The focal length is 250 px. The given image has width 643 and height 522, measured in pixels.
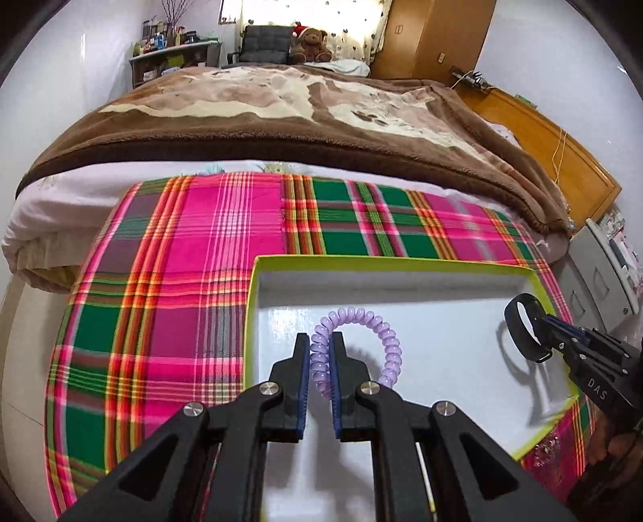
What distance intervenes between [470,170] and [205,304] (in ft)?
1.70

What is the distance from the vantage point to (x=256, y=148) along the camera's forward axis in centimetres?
32.7

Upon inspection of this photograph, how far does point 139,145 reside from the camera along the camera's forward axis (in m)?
0.28

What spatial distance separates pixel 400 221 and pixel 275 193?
0.12 m

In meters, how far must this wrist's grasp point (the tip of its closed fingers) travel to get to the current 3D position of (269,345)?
0.03

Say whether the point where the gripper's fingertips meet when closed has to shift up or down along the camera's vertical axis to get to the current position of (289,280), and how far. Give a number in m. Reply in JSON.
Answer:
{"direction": "up", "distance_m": 0.032}

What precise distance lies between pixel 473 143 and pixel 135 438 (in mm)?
1278

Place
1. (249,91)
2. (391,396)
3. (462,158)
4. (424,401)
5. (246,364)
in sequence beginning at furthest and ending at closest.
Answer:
(249,91) → (462,158) → (424,401) → (246,364) → (391,396)

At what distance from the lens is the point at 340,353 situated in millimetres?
98

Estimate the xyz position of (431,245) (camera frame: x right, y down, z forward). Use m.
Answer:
(0.112, -0.030, 0.224)

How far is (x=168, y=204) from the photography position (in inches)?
7.69

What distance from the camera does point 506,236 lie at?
0.889 ft

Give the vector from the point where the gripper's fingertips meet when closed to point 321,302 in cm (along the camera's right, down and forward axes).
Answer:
(0.3, -1.7, 3.4)

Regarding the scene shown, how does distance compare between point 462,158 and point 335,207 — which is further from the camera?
point 462,158

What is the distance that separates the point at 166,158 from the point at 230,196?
0.21m

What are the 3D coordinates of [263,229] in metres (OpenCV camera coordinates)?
(-0.045, -0.038, 0.196)

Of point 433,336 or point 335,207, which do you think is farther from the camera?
point 335,207

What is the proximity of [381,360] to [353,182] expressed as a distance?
19.3 centimetres

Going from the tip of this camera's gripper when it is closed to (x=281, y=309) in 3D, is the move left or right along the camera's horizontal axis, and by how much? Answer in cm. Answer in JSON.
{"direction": "left", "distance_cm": 2.3}

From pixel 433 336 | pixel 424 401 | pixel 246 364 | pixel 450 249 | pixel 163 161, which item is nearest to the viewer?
pixel 246 364

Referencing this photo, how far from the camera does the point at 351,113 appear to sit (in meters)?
0.64

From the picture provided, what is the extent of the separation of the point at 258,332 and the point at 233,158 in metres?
0.29

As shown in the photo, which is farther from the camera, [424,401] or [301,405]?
[424,401]

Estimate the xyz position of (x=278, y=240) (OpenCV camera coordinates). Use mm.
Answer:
(-31, -28, 193)

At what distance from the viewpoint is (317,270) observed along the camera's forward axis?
15.5cm

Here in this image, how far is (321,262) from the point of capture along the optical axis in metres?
0.15

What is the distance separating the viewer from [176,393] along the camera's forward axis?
0.11 m
